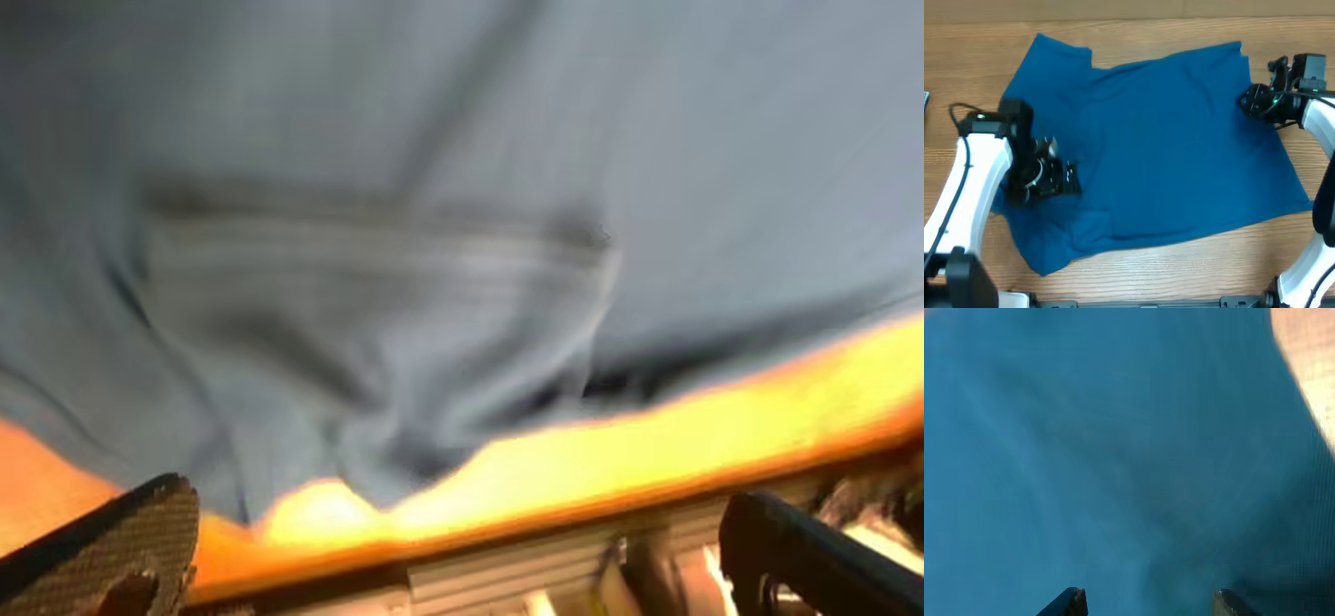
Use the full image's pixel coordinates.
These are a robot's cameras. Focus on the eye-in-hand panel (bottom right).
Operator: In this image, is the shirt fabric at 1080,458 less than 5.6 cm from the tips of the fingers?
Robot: No.
